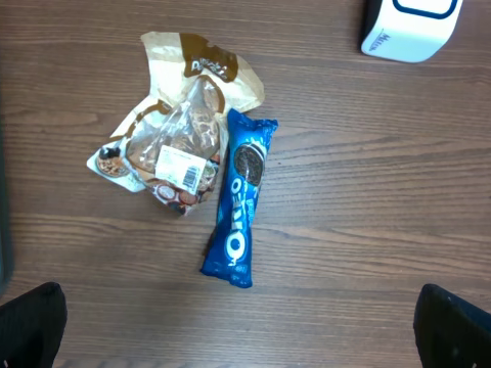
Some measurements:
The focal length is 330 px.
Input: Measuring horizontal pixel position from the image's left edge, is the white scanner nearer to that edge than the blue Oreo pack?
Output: No.
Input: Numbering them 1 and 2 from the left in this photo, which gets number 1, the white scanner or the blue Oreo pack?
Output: The blue Oreo pack.
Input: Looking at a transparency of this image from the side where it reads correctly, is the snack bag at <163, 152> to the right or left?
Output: Left.
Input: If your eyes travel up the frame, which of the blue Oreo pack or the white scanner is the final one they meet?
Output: The white scanner.
